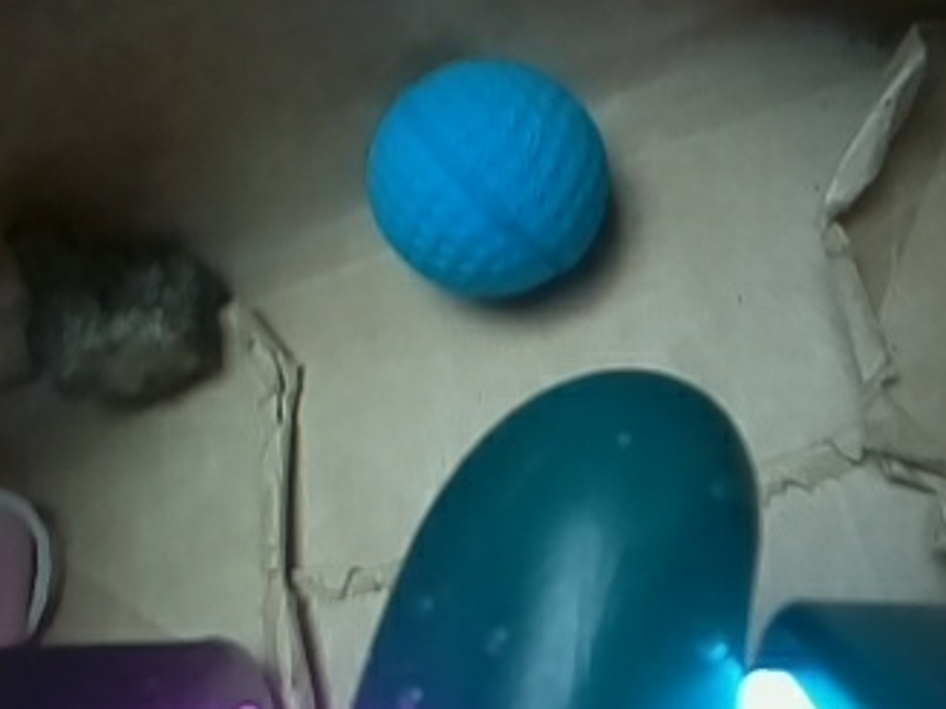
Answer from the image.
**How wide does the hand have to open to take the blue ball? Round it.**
roughly 4 centimeters

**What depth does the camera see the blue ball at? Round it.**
roughly 15 centimeters

